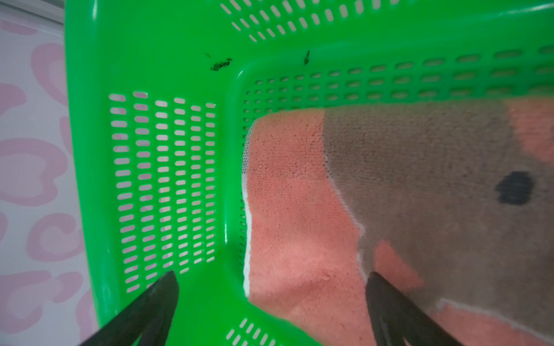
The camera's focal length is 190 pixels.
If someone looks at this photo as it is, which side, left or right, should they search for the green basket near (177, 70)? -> left
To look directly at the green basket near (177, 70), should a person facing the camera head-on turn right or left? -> right
